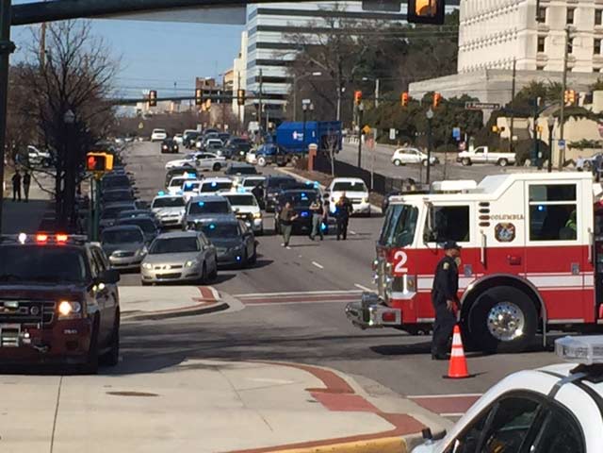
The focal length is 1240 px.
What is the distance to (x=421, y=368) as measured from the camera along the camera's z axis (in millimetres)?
17578

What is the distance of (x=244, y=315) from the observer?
2689cm

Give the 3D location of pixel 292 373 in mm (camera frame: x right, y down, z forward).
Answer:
(-118, 1931, 16391)

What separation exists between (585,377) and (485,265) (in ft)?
47.3

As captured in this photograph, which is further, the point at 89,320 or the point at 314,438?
the point at 89,320

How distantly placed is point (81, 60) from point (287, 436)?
5096cm

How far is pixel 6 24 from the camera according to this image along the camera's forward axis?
14.8 metres

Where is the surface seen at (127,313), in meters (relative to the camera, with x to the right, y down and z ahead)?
(-3.68, 1.84, 26.30)

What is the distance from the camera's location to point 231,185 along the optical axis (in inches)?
2208

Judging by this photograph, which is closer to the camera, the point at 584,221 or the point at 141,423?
the point at 141,423

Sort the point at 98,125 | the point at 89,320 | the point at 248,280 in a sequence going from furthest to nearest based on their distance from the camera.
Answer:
the point at 98,125
the point at 248,280
the point at 89,320

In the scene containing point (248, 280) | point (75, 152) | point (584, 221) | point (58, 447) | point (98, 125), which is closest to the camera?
point (58, 447)

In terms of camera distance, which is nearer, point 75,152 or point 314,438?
point 314,438

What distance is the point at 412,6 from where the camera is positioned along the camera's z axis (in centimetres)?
1730

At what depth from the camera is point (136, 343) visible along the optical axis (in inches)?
843

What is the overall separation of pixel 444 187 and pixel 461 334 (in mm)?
2390

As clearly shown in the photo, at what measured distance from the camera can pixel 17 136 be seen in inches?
2726

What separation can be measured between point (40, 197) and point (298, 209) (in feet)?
105

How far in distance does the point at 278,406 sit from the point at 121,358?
20.2 feet

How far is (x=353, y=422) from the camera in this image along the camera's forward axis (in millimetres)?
11898

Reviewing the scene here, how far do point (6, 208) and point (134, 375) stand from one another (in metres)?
50.8

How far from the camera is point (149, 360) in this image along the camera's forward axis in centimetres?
1825

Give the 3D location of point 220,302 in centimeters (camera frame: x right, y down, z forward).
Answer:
(-189, 175, 2877)
